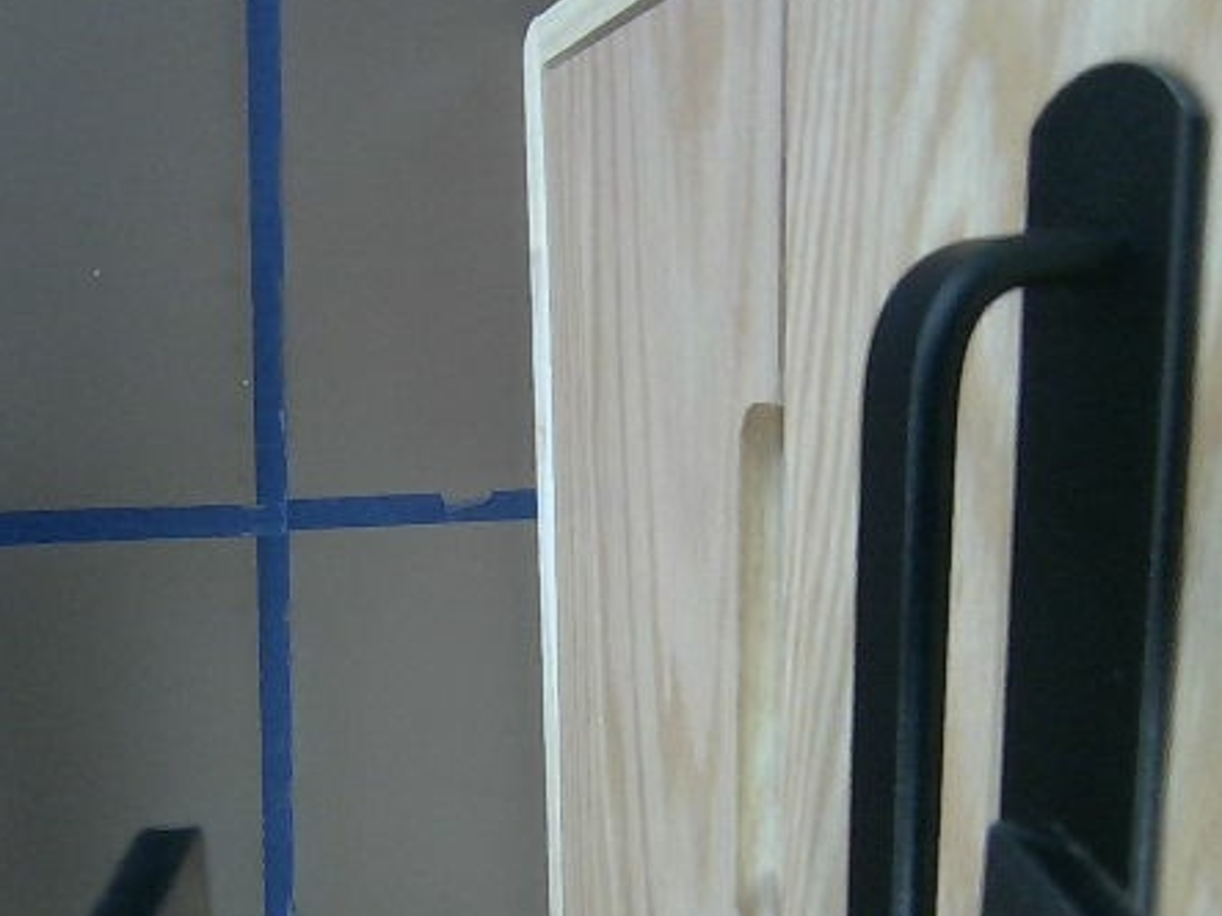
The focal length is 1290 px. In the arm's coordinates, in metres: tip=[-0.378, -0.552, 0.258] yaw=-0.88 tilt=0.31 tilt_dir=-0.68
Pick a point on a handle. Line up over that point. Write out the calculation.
Handle: pixel (1118, 142)
Where the gripper would land: (309, 566)
Gap right in the image ≈ 0.076 m
Gap up in the image ≈ 0.089 m
Image right, in the arm's axes = (cos(yaw), sin(yaw)) = (cos(-0.88), sin(-0.88)) = (0.637, -0.771)
Image up, in the arm's axes = (-sin(yaw), cos(yaw)) = (0.771, 0.637)
Move = gap right * image right + gap up * image up = 0.076 * (0.637, -0.771) + 0.089 * (0.771, 0.637) = (0.117, -0.002) m
Target = tip + move = (-0.378, -0.552) + (0.117, -0.002) = (-0.261, -0.554) m
Distance to move = sqrt(0.117^2 + (-0.002)^2) = 0.117 m
Lined up before moving (within 0.02 m)? 0.117 >= 0.02, so no
